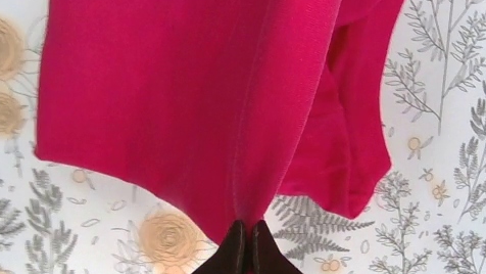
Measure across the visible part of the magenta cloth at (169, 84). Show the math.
Real size ≈ 21.3 cm
Edge pixels: (40, 84), (379, 84)
Size in pixels = 379 - 40 = 339 px
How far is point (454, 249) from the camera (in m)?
0.304
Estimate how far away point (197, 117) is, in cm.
21.1
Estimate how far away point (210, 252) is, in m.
0.297
